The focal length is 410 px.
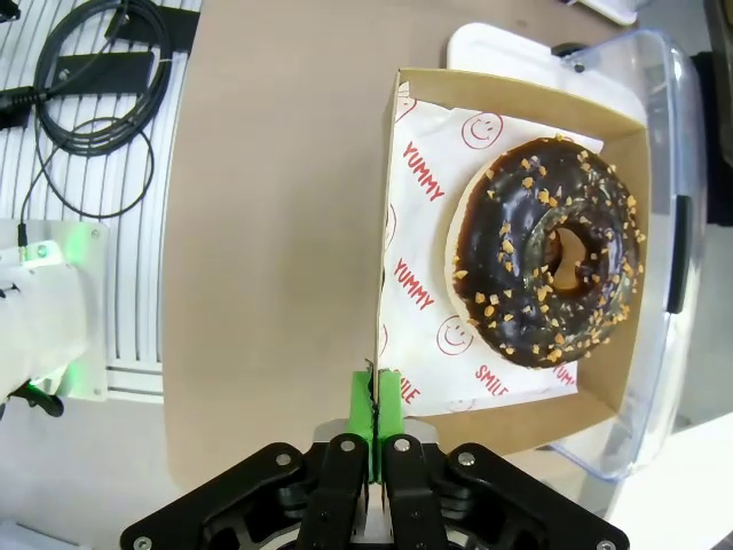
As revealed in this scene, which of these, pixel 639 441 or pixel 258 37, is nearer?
pixel 639 441

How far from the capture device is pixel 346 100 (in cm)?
37.4

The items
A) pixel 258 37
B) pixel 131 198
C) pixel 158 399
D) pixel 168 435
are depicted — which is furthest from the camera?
pixel 158 399

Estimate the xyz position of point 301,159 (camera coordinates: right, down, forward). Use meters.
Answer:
(-0.061, -0.116, 0.372)

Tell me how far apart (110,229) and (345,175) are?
1.049ft

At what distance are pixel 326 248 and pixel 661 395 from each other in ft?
1.099

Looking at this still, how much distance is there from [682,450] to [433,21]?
90.7cm

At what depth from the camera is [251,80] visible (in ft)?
1.147

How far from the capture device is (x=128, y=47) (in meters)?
0.420

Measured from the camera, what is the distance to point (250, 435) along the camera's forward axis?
1.297ft

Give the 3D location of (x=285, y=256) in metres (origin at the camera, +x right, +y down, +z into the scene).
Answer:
(-0.076, -0.026, 0.381)

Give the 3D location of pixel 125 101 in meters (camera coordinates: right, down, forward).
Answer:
(-0.311, -0.235, 0.433)

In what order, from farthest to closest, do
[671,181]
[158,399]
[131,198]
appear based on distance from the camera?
[158,399]
[131,198]
[671,181]

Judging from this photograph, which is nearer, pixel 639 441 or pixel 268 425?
pixel 639 441

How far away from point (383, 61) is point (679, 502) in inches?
42.92

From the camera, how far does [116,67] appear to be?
1.361ft

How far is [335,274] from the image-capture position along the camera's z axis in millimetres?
394

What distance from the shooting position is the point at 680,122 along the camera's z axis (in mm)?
259

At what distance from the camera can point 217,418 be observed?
15.15 inches

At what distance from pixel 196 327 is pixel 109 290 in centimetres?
20.7

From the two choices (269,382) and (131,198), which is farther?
(131,198)

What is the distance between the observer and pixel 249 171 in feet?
1.188

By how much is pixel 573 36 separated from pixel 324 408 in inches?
21.69
